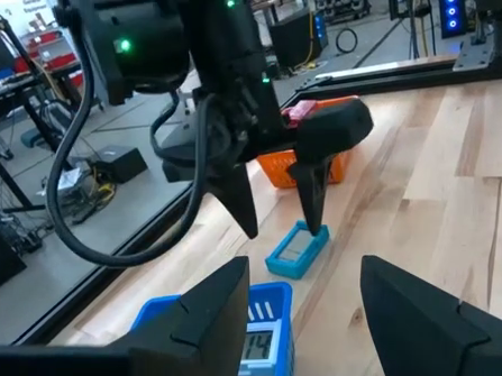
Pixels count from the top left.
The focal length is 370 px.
Operator: does the gripper's pointing line pass within 2 inches of the blue basket at pixel column 272, row 295
Robot: nope
Operator: Lateral offset, tool tip to the orange basket at pixel column 274, row 162?
Robot: The lateral move that lines the hand up with the orange basket at pixel column 274, row 162 is 0.4 inches to the left.
Operator: how far do I still have to push forward to be even with the orange basket at pixel column 274, row 162
Robot: The fingertips would draw level with the orange basket at pixel column 274, row 162 after a forward move of 13.3 inches.
